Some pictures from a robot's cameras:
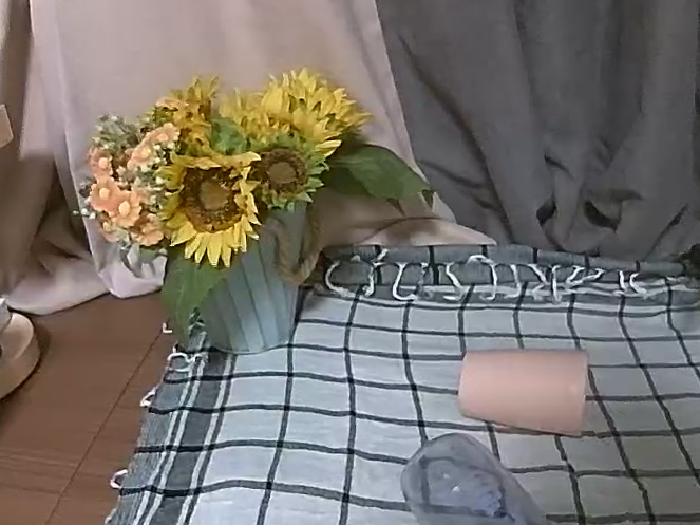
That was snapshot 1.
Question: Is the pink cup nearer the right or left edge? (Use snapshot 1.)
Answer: Right.

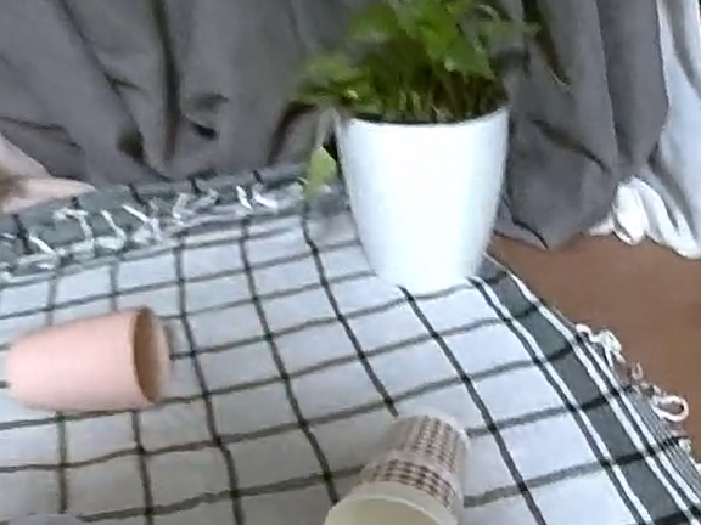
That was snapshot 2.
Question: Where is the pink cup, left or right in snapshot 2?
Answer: Left.

